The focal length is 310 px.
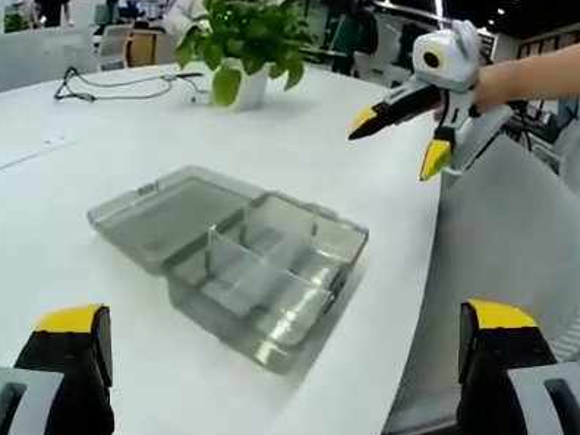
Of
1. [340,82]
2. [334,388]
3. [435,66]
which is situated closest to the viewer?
[334,388]

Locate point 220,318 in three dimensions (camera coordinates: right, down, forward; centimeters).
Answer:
(-4.6, 6.9, 19.7)

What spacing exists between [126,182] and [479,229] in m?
0.46

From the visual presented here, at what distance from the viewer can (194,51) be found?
23.98 inches

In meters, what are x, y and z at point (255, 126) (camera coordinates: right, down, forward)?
(-0.073, -0.193, 0.633)

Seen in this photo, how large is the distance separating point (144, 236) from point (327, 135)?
50.2 cm

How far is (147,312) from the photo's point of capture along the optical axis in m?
0.22

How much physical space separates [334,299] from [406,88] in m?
0.28

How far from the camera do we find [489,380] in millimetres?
63

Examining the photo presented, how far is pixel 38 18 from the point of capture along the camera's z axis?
210.3 centimetres

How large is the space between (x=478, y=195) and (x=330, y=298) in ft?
1.00

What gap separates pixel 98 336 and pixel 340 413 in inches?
6.81

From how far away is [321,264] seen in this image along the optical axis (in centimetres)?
31.0

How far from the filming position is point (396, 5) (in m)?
4.10

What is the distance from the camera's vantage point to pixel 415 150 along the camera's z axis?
70.7 centimetres

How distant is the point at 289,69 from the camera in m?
0.67

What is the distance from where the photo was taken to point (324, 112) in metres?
0.85

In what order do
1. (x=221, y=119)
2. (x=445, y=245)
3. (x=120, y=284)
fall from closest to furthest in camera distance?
1. (x=120, y=284)
2. (x=445, y=245)
3. (x=221, y=119)

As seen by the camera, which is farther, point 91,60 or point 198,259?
point 91,60

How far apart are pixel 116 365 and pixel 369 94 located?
4.585 feet

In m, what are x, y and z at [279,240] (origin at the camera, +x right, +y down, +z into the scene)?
(-0.012, 0.025, 0.331)

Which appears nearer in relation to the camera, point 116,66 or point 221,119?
point 221,119

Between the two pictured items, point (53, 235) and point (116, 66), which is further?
point (116, 66)
